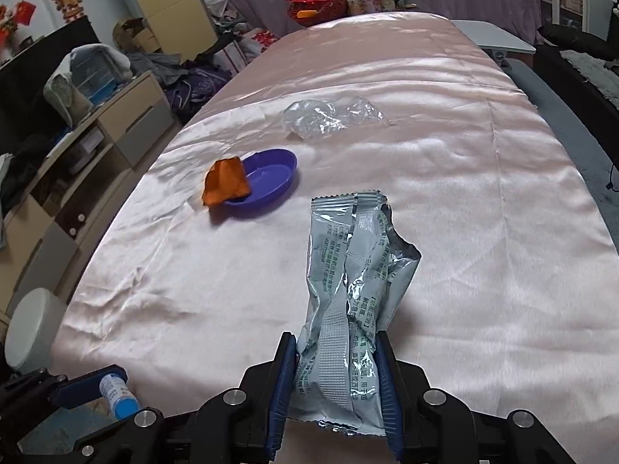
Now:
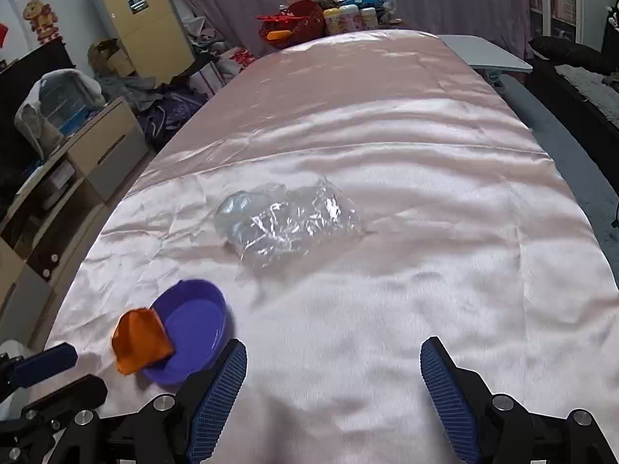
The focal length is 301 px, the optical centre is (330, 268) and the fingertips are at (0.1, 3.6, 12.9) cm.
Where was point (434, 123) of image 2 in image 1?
[437, 71]
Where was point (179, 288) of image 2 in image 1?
[254, 158]
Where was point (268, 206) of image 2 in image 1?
[324, 104]
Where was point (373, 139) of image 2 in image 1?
[393, 79]
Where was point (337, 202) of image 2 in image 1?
[371, 106]
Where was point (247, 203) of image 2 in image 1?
[308, 105]
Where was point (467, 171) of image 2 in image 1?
[459, 96]
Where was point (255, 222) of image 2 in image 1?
[314, 117]
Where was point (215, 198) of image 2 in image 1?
[274, 115]
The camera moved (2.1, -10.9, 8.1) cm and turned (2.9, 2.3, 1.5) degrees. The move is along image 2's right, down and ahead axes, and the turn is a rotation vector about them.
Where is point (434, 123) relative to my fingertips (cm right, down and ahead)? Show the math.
Match in image 1: (437, 71)
Lens distortion: too large to triangulate
Depth ≈ 26.7 cm
Right of the camera ≈ 10.5 cm
Down from the camera ≈ -14.8 cm
From the fingertips = (right, down, depth) - fingertips = (10.5, -14.8, 26.7) - (0.1, 3.6, 12.9) = (10.4, -18.4, 13.8) cm
Between the fingers? no
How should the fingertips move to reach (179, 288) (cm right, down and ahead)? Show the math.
Match in image 1: (254, 158)
Lens distortion: too large to triangulate
Depth ≈ 20.1 cm
Right of the camera ≈ -11.1 cm
Down from the camera ≈ 1.5 cm
From the fingertips = (right, down, depth) - fingertips = (-11.1, 1.5, 20.1) - (0.1, 3.6, 12.9) = (-11.2, -2.1, 7.2) cm
Between the fingers? no
